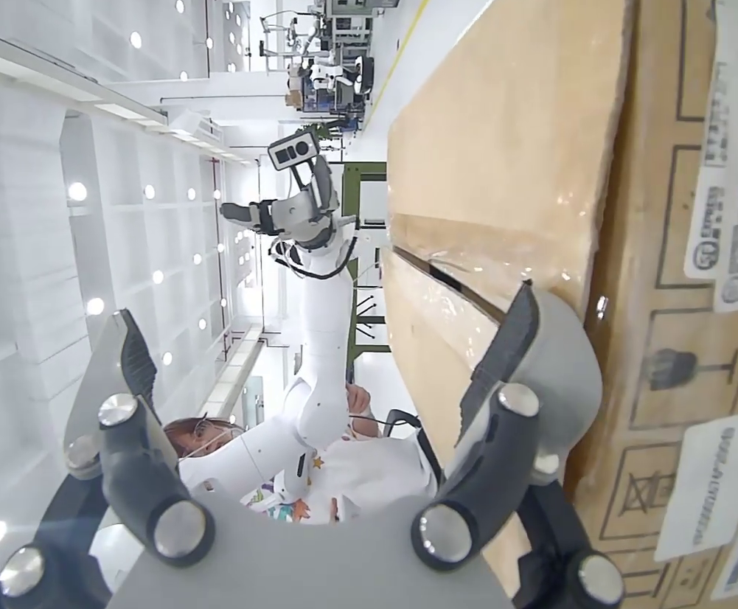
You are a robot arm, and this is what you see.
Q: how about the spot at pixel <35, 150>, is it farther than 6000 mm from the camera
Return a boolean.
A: False
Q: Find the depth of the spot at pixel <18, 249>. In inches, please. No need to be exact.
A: 129 in.
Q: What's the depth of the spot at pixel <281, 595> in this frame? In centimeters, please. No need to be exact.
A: 5 cm.
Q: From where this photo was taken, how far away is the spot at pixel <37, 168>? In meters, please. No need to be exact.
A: 3.44 m.
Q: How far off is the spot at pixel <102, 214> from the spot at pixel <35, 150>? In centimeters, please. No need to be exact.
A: 101 cm.
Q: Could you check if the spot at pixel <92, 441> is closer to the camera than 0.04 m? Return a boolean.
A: False
